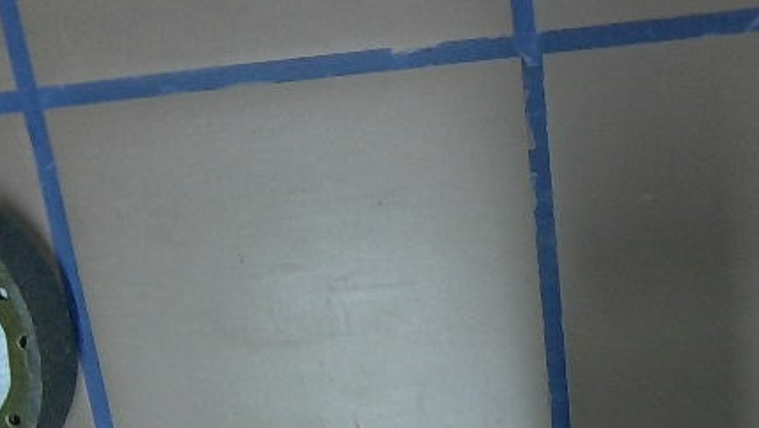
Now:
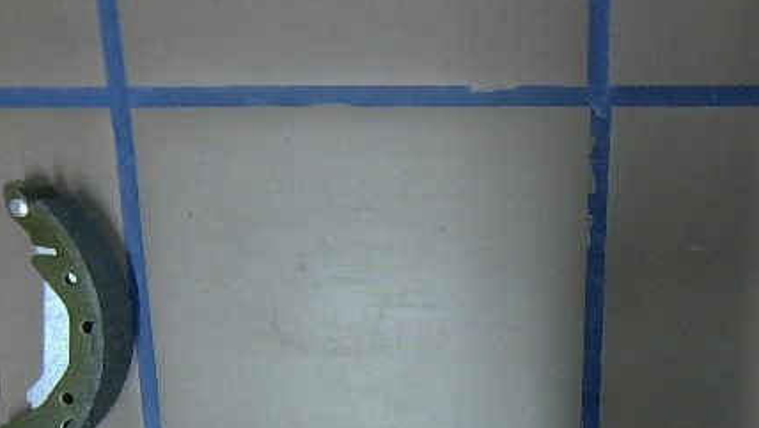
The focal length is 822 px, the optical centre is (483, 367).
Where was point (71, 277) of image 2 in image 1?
[2, 292]
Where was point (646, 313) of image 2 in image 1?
[605, 271]
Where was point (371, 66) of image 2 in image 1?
[286, 39]
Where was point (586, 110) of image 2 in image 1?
[516, 61]
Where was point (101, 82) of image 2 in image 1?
[11, 86]
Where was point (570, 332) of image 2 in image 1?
[526, 300]
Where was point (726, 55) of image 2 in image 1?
out of view
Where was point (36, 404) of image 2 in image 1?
out of view
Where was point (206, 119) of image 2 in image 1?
[123, 114]
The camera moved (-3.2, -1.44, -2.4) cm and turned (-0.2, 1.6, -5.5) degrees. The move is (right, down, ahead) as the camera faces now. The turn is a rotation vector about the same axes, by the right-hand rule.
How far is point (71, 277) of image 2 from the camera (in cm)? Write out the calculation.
Match in image 1: (2, 292)
Lens distortion: small
Without the rotation = (2, 292) rotated by (0.2, -1.6, 5.5) degrees = (-20, 240)
Parallax in x = -20 − 71 = -91 px
Pixels from centre = -20 − 483 = -503 px
Depth = (focal length × move right − pixels from centre × move ahead) / parallax = (822 × (-3.2) − (-503) × (-2.4)) / (-91) = (-2630.4 − 1207.2) / (-91) = -3837.6 / (-91) = 42.2 cm
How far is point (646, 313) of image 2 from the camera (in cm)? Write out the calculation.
Match in image 1: (605, 271)
Lens distortion: small
Without the rotation = (605, 271) rotated by (0.2, -1.6, 5.5) degrees = (590, 279)
Parallax in x = 590 − 646 = -56 px
Pixels from centre = 590 − 483 = 107 px
Depth = (focal length × move right − pixels from centre × move ahead) / parallax = (822 × (-3.2) − 107 × (-2.4)) / (-56) = (-2630.4 − (-256.8)) / (-56) = -2373.6 / (-56) = 42.4 cm
